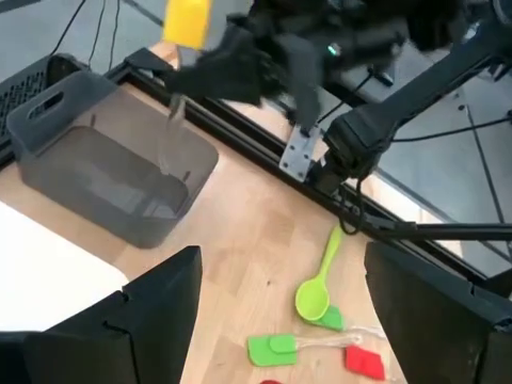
How far does the TCP still need to travel forward to reach the level of the green blade at (265, 357)?
a: 20.2 centimeters b: 12.4 centimeters c: 32.7 centimeters d: 7.7 centimeters

a

In its own camera frame, must the tool tip rise or drop to point straight at the green blade at (265, 357)?
a: down b: up

a

